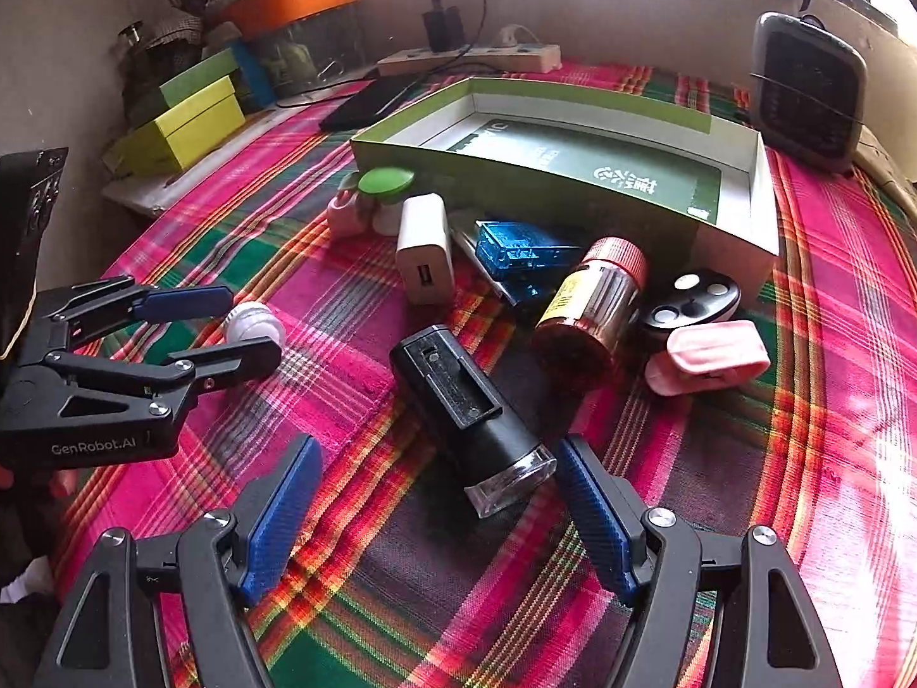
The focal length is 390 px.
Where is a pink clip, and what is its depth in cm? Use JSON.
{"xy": [716, 355], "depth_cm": 10.3}
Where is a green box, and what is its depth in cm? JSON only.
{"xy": [678, 181], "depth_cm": 19.4}
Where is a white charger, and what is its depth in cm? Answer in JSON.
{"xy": [424, 246], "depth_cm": 14.9}
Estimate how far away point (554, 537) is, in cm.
10.5
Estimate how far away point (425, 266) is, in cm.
15.7
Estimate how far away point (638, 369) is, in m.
0.133
